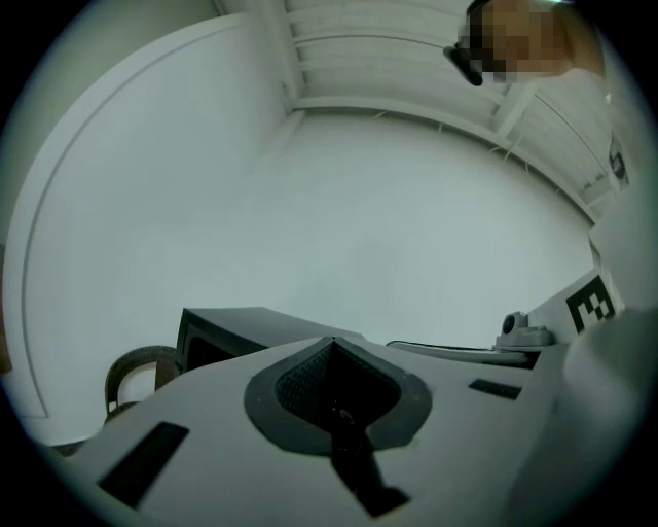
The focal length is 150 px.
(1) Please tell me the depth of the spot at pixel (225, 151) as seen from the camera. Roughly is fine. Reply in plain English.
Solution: Relative to the camera, the spot at pixel (225, 151) sits at a depth of 30 in.
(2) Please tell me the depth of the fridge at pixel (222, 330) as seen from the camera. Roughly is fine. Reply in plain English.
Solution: Relative to the camera, the fridge at pixel (222, 330) sits at a depth of 8 in.
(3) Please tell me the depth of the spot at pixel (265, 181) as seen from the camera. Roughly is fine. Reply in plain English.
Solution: Relative to the camera, the spot at pixel (265, 181) sits at a depth of 40 in.
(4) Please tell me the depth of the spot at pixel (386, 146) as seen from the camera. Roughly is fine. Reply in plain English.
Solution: Relative to the camera, the spot at pixel (386, 146) sits at a depth of 41 in.
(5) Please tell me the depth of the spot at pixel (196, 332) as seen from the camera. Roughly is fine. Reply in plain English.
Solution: Relative to the camera, the spot at pixel (196, 332) sits at a depth of 8 in.
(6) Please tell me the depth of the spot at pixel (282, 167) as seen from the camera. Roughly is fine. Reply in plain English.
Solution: Relative to the camera, the spot at pixel (282, 167) sits at a depth of 42 in.
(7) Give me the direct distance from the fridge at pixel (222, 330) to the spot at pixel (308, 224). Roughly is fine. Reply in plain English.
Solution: Straight-line distance, the fridge at pixel (222, 330) to the spot at pixel (308, 224): 31 in.
